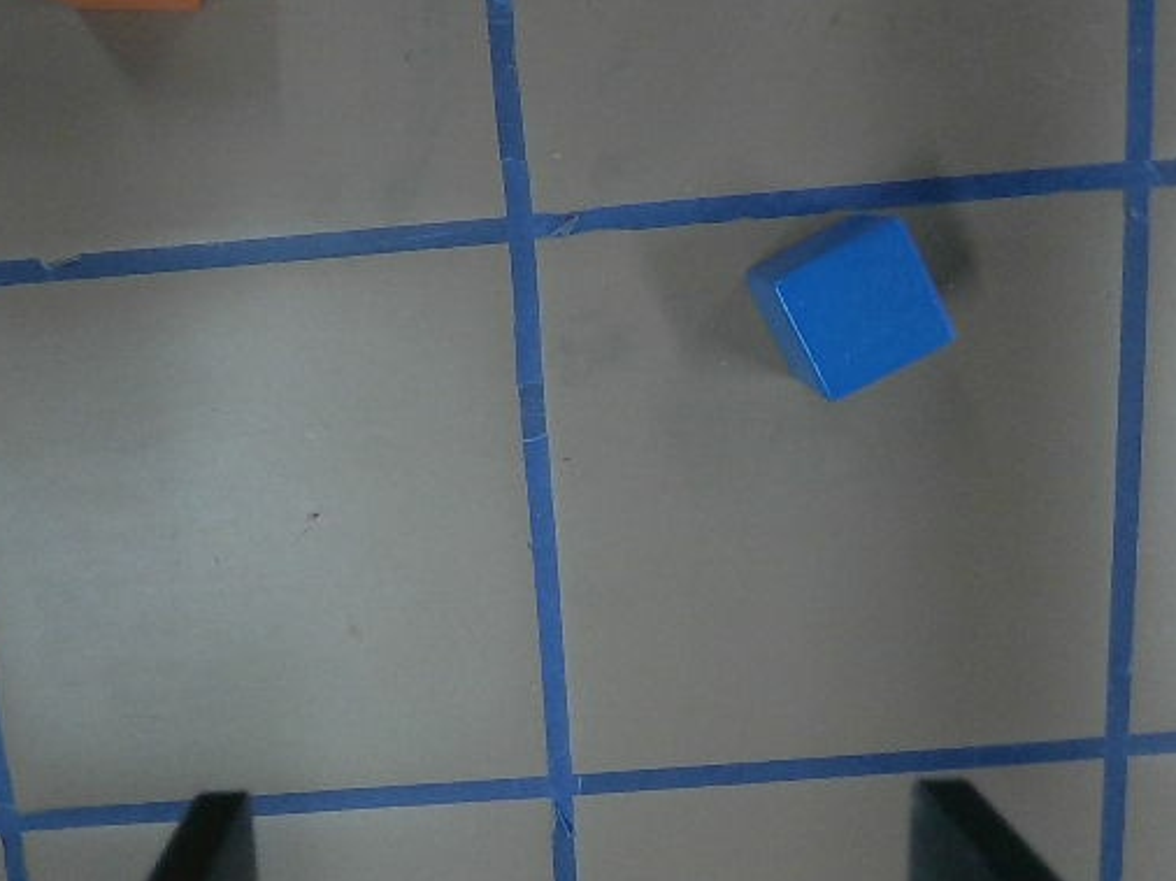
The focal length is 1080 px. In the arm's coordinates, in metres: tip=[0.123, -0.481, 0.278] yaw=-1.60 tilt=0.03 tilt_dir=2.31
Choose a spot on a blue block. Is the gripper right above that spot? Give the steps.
Blue block: at (849, 303)
Where the gripper would land: (542, 471)
Error right in the image ≈ 0.106 m
Error up in the image ≈ 0.066 m
Image right, in the arm's axes = (cos(yaw), sin(yaw)) = (cos(-1.60), sin(-1.60)) = (-0.029, -1.000)
Image up, in the arm's axes = (-sin(yaw), cos(yaw)) = (1.000, -0.029)
Move = error right × image right + error up × image up = 0.106 × (-0.029, -1.000) + 0.066 × (1.000, -0.029) = (0.063, -0.108) m
Target = tip + move = (0.123, -0.481) + (0.063, -0.108) = (0.186, -0.589) m
Length of the move = √(0.063² + (-0.108)²) = 0.125 m
Lined up (within 0.02 m)? 0.125 ≥ 0.02, so no
